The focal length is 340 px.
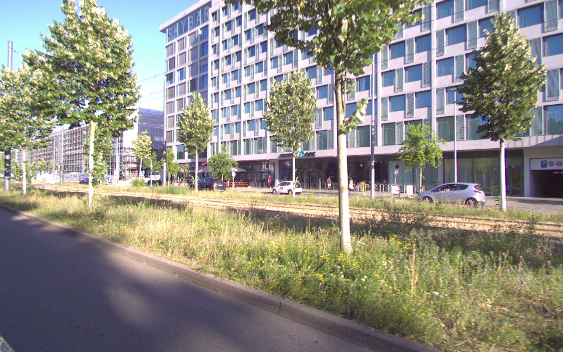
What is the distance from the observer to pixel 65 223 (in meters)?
9.39

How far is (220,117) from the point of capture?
57788mm

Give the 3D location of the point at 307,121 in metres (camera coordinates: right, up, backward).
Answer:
(1.45, 3.00, -19.52)

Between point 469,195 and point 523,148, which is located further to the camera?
point 523,148

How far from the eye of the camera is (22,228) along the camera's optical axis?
9.22 meters

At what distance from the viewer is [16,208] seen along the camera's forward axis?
13.3 metres

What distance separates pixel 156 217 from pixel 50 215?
14.1 ft

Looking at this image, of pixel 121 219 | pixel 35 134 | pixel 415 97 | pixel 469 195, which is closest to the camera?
pixel 121 219

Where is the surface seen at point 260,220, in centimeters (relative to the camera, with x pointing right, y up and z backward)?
(-57, -119, -937)

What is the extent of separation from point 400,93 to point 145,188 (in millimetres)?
27379

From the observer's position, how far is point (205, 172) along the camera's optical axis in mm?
55215

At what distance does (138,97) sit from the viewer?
12.4 metres

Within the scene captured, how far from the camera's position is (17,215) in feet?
40.3

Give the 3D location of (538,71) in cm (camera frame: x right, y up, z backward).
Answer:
(881, 350, -1217)

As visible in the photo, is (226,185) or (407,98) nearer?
(226,185)

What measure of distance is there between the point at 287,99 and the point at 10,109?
1516 cm

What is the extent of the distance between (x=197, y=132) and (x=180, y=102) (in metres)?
48.2

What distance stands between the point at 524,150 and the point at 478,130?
22.8 meters

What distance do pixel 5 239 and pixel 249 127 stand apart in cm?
4683

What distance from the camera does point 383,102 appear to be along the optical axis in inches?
1506

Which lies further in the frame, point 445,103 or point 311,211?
point 445,103

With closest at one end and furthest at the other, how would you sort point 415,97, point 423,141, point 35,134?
point 35,134
point 423,141
point 415,97

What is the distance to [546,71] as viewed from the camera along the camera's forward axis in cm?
1232
